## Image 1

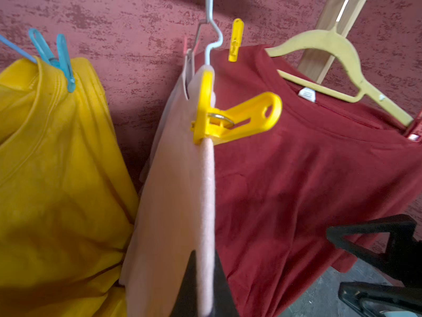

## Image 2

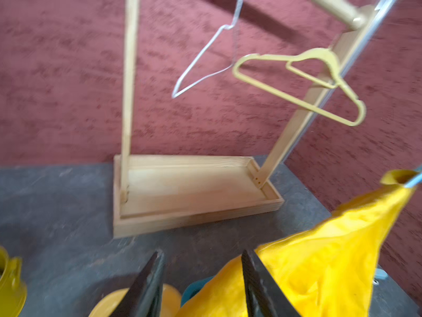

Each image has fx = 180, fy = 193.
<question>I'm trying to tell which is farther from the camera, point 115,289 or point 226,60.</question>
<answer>point 226,60</answer>
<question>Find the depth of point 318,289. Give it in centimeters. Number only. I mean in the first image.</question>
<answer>48.6</answer>
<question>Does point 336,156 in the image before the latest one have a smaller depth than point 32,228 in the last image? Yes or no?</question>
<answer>Yes</answer>
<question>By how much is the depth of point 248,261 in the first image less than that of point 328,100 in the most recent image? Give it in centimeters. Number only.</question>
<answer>42.2</answer>
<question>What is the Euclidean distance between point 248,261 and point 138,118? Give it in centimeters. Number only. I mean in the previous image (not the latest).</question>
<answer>38.8</answer>
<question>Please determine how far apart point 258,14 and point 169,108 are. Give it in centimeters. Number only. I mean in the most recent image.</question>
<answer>35.9</answer>
